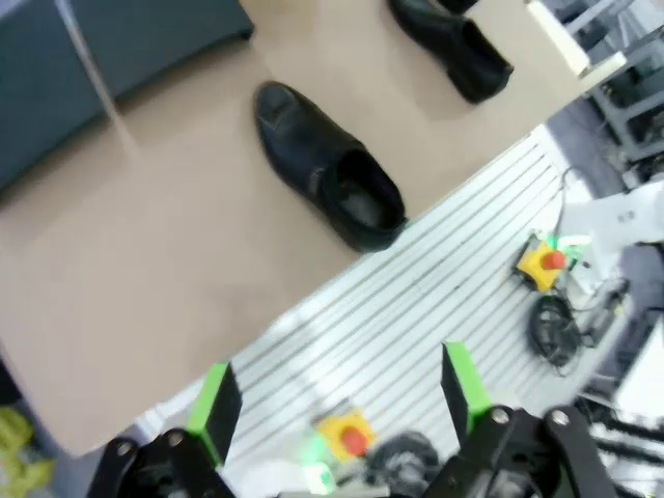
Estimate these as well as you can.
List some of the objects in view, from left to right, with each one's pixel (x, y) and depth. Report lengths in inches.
dark grey box: [47, 93], 13.5 in
black leather shoe: [310, 153], 17.1 in
yellow object: [331, 427], 21.6 in
coiled black cable: [408, 462], 23.9 in
black leather shoe: [474, 66], 20.1 in
yellow object: [544, 279], 26.3 in
coiled black cable: [554, 334], 27.5 in

